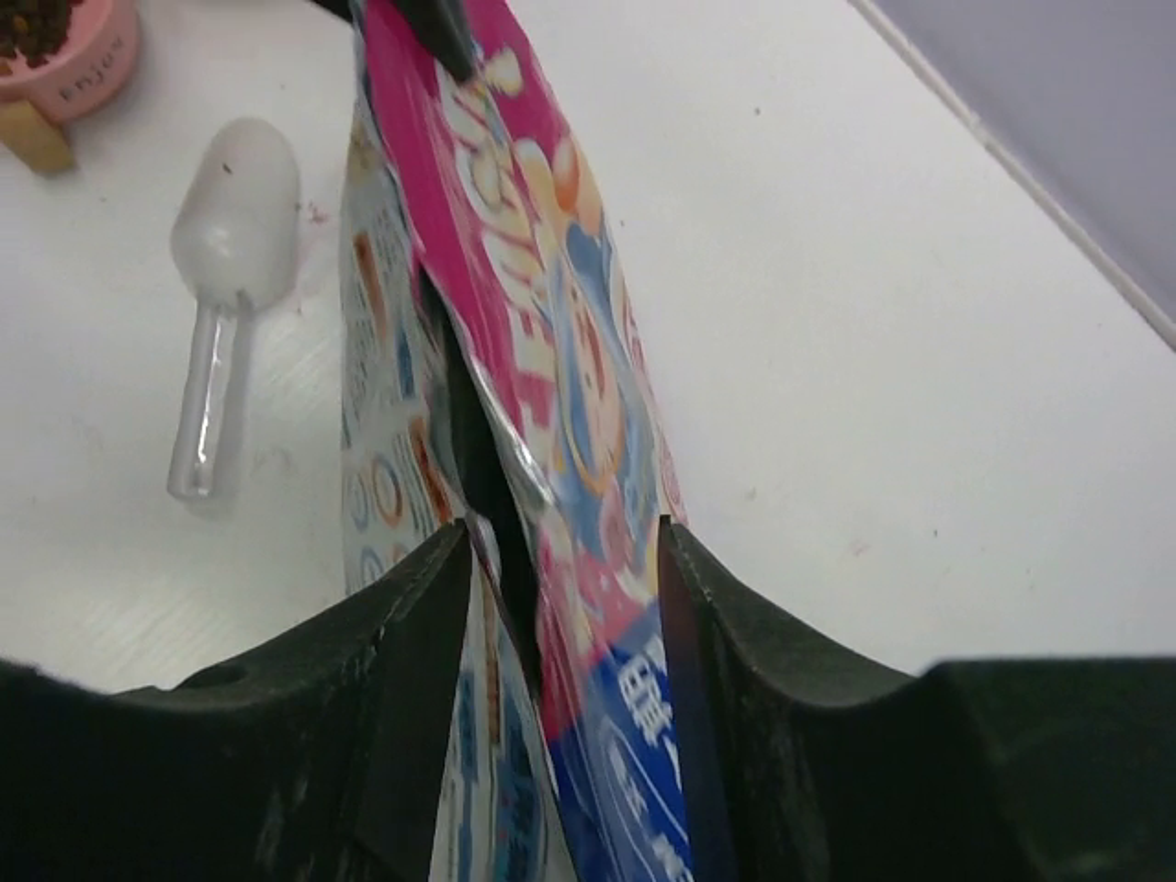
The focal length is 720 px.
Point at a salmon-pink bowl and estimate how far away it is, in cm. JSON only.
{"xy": [98, 76], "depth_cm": 39.2}
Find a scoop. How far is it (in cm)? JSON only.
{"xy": [226, 276], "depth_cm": 39.6}
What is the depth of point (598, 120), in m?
0.491
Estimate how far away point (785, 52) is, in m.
0.535
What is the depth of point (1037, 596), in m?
0.509
